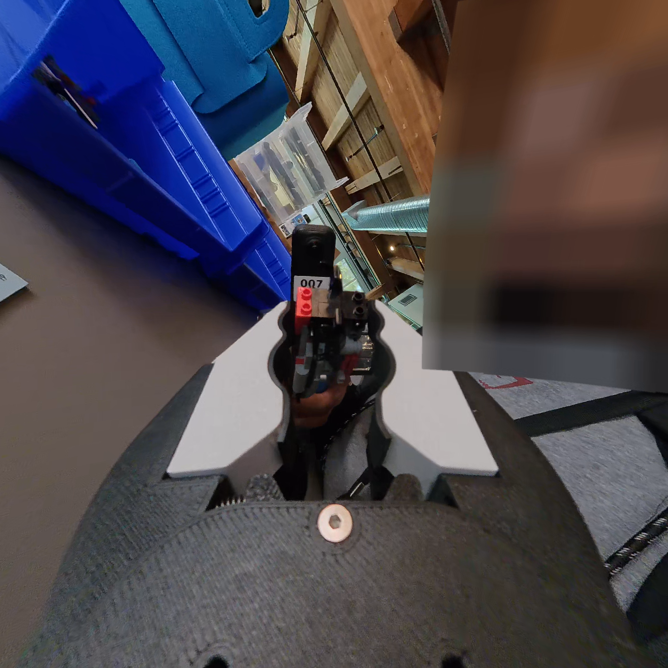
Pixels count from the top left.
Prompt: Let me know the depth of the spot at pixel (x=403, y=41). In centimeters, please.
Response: 307.0 centimeters.

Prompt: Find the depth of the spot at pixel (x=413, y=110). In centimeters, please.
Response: 332.0 centimeters.

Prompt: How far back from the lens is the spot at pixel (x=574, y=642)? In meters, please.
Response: 0.038 meters.

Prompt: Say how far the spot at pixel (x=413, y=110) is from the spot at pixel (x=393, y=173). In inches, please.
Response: 53.9 inches.

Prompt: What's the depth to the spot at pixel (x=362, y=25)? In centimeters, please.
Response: 296.6 centimeters.

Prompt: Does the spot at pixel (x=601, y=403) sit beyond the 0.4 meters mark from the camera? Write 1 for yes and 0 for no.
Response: 0

